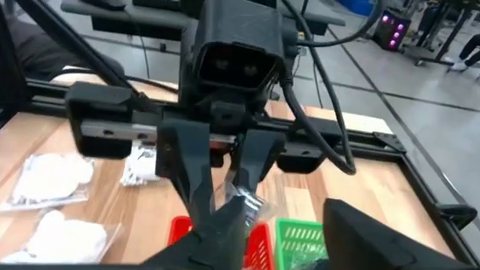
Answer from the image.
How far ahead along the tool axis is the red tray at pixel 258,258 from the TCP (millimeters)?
183 millimeters
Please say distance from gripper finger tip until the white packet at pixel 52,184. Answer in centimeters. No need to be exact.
37 centimeters
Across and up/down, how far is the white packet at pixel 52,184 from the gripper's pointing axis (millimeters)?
Left by 276 millimeters, down by 103 millimeters
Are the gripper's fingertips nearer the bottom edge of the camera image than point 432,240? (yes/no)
No
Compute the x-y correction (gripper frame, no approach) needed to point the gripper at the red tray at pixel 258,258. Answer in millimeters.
Left by 10 millimeters, down by 178 millimeters
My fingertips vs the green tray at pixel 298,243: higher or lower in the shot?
Higher
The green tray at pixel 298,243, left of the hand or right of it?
Right
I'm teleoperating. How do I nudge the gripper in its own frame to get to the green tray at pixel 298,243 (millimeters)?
Right by 43 millimeters, down by 181 millimeters, forward by 214 millimeters
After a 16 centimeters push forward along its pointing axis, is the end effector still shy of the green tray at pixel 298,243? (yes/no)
Yes
